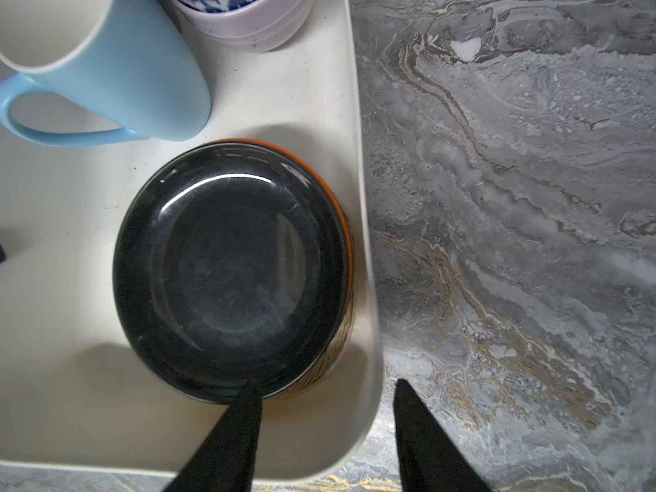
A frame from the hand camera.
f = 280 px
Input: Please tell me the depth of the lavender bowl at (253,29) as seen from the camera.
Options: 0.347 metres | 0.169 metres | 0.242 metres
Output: 0.169 metres
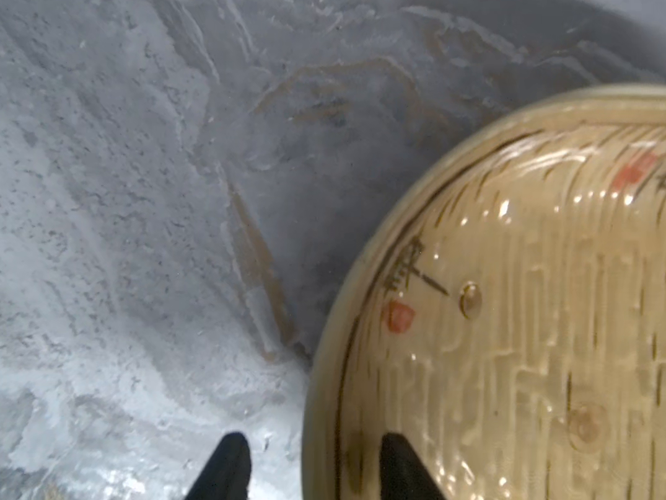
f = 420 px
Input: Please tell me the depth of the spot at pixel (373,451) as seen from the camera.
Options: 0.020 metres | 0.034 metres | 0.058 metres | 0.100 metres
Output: 0.100 metres
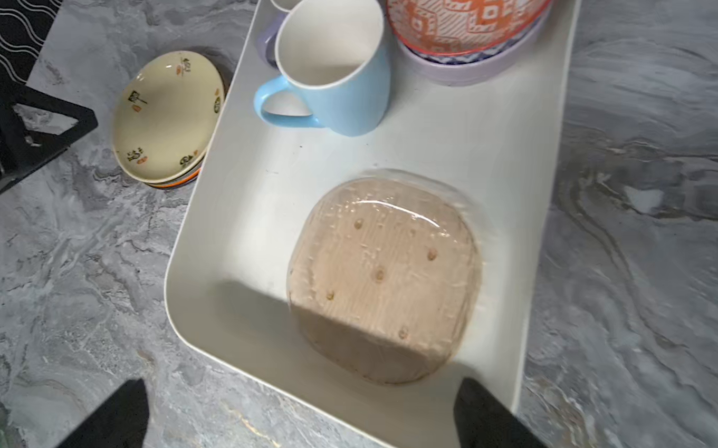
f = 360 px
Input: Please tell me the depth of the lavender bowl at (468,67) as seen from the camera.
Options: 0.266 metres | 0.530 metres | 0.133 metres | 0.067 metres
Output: 0.266 metres
